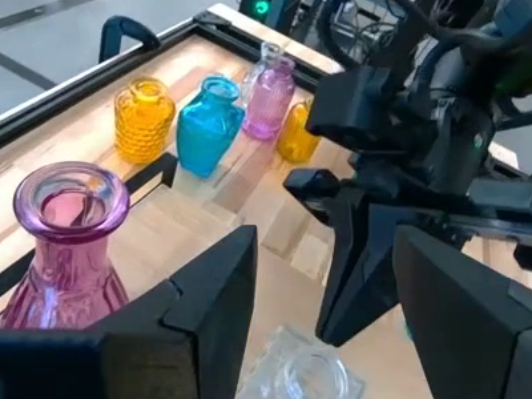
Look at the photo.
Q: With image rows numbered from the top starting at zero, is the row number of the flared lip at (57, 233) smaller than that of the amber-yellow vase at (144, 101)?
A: no
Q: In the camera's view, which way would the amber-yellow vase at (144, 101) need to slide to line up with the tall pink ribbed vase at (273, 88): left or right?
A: right
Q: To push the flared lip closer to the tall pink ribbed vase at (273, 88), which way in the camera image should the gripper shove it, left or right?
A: right
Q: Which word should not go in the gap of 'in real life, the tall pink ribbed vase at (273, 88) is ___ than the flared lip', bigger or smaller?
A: smaller
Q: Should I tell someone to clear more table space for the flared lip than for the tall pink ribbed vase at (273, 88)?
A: no
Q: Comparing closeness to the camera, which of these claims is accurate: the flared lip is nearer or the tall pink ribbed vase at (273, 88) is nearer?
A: the flared lip is nearer
